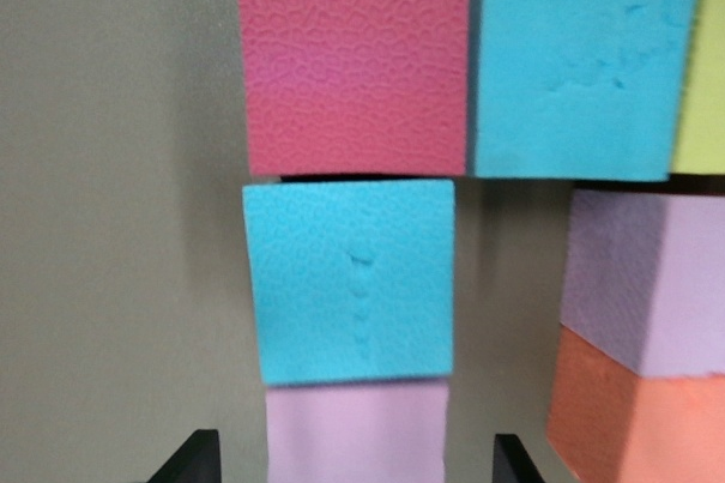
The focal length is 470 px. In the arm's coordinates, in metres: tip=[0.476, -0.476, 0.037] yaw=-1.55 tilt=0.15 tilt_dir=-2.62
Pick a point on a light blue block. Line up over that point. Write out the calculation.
Light blue block: pixel (349, 282)
Going straight down, the gripper lands at: (358, 458)
Offset right in the image ≈ 0.000 m
Offset up in the image ≈ 0.068 m
Image right, in the arm's axes = (cos(yaw), sin(yaw)) = (cos(-1.55), sin(-1.55)) = (0.021, -1.000)
Image up, in the arm's axes = (-sin(yaw), cos(yaw)) = (1.000, 0.021)
Move = offset right · image right + offset up · image up = 0.000 · (0.021, -1.000) + 0.068 · (1.000, 0.021) = (0.068, 0.001) m
Target = tip + move = (0.476, -0.476) + (0.068, 0.001) = (0.544, -0.475) m
Distance to move = √(0.068² + 0.001²) = 0.068 m
Lined up before the move (within 0.02 m)? 0.068 ≥ 0.02, so no
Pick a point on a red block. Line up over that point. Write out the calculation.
Red block: pixel (356, 80)
Going straight down, the gripper lands at: (358, 458)
Offset right in the image ≈ 0.004 m
Offset up in the image ≈ 0.123 m
Image right, in the arm's axes = (cos(yaw), sin(yaw)) = (cos(-1.55), sin(-1.55)) = (0.021, -1.000)
Image up, in the arm's axes = (-sin(yaw), cos(yaw)) = (1.000, 0.021)
Move = offset right · image right + offset up · image up = 0.004 · (0.021, -1.000) + 0.123 · (1.000, 0.021) = (0.123, -0.001) m
Target = tip + move = (0.476, -0.476) + (0.123, -0.001) = (0.599, -0.477) m
Distance to move = √(0.123² + (-0.001)²) = 0.123 m
Lined up before the move (within 0.02 m)? 0.123 ≥ 0.02, so no
